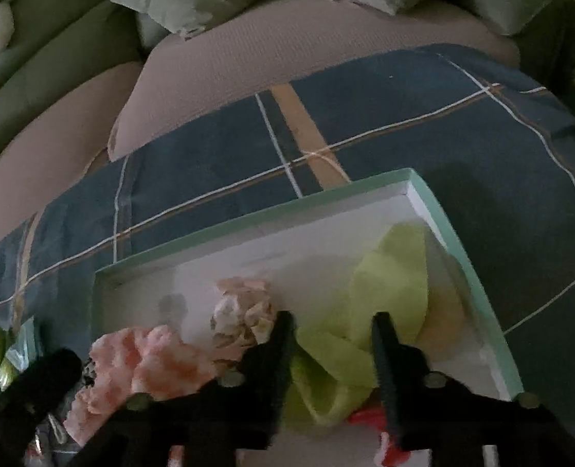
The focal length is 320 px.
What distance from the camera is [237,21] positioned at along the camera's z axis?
0.562 meters

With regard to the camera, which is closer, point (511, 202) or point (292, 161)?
point (511, 202)

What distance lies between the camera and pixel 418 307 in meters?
0.173

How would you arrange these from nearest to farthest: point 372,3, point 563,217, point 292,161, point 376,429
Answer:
point 376,429 → point 563,217 → point 292,161 → point 372,3

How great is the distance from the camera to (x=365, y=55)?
0.401 metres

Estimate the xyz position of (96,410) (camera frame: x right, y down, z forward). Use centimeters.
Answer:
(-13.3, 11.6, 16.1)

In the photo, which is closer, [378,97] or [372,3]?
[378,97]

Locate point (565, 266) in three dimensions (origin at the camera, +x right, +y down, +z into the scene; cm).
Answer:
(21.7, 2.6, 17.7)

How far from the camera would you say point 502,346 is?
0.485 feet

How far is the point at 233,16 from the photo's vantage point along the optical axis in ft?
1.937

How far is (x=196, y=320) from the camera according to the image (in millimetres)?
237

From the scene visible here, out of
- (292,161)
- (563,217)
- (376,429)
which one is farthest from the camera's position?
(292,161)

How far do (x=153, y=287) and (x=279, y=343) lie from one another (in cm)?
20.0

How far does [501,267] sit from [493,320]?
5.8 centimetres

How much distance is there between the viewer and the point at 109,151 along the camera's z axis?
1.587 feet

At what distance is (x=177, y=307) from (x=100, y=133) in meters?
0.481

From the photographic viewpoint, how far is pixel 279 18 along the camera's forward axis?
0.516 meters

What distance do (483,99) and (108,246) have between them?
437 mm

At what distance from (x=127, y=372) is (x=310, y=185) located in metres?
0.210

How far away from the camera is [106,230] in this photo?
32.3cm

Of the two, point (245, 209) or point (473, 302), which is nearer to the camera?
point (473, 302)

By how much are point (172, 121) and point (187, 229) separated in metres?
0.233

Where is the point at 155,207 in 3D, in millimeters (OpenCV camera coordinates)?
(-142, -28, 319)
